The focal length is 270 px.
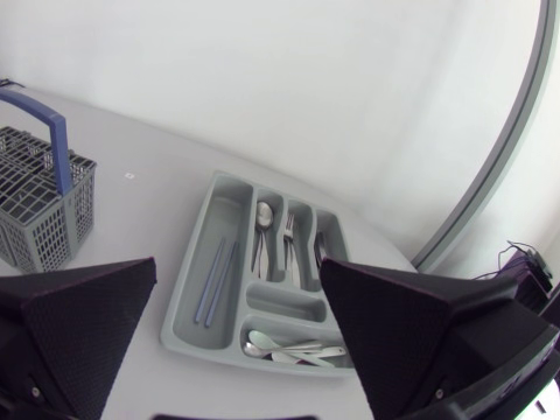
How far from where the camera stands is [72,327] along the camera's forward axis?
1.74 inches

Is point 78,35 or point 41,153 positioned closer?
point 41,153

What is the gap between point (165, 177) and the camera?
0.524 metres

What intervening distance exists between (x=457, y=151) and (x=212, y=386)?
91.5 centimetres

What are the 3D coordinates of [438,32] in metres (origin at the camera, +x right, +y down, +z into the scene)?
(0.476, -0.485, 0.528)

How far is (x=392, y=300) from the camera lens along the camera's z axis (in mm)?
63

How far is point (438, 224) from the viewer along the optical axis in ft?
2.942

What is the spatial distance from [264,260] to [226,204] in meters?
0.151

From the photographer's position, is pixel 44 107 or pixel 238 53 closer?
pixel 44 107

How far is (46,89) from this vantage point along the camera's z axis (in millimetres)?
587

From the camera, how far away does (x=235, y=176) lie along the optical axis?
522 mm

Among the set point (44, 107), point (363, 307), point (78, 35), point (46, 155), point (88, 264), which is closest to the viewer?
point (363, 307)

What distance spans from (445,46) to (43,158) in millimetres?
946

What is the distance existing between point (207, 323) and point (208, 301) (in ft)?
0.127

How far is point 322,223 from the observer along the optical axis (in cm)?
58.5

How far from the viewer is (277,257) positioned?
0.447m

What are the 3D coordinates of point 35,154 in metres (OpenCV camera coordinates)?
(-0.319, -0.071, 0.233)

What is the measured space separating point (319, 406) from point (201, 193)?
1.486 feet

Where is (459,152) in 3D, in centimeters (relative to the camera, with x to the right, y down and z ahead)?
(61.2, -18.0, 73.2)

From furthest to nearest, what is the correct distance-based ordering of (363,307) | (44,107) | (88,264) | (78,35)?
1. (78,35)
2. (88,264)
3. (44,107)
4. (363,307)

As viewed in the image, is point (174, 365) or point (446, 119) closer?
point (174, 365)

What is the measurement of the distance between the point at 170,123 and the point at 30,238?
0.598 metres

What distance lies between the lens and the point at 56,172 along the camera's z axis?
0.199 m
